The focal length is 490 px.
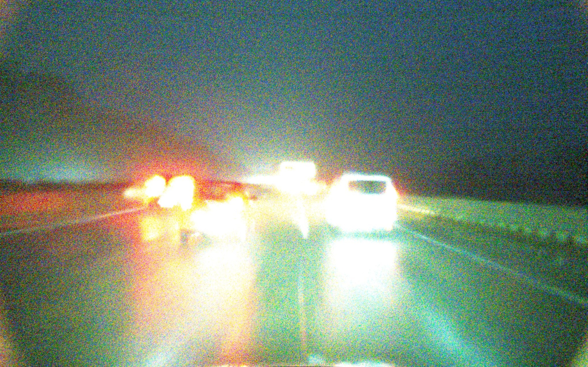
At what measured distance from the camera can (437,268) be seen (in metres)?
9.49

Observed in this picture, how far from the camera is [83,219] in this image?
17.4 metres

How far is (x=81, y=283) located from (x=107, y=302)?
4.48 feet

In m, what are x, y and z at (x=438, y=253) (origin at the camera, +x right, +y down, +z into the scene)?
(3.22, 1.61, 11.39)

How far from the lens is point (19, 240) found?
455 inches

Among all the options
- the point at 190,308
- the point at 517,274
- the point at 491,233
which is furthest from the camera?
the point at 491,233

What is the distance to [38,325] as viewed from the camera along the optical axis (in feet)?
17.2

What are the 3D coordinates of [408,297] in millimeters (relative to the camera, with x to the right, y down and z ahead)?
(1521, 1545, 6868)

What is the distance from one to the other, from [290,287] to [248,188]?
12.1ft

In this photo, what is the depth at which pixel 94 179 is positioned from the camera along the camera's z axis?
23.4m

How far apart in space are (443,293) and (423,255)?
4083 millimetres

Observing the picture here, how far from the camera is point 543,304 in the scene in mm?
6726

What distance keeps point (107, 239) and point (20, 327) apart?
755 centimetres

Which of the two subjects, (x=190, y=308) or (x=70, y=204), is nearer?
(x=190, y=308)

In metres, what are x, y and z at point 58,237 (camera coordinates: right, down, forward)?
(-6.05, 1.38, 12.46)

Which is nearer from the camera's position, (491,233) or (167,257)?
(167,257)

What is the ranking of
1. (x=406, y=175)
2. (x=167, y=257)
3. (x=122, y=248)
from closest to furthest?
(x=167, y=257), (x=122, y=248), (x=406, y=175)

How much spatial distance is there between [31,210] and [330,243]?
10.1 metres

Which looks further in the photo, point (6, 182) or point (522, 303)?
point (6, 182)

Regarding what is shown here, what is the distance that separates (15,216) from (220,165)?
28.1 feet

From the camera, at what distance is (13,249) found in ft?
34.7

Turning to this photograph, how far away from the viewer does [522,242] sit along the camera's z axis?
1576cm

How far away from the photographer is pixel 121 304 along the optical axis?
6.22 metres
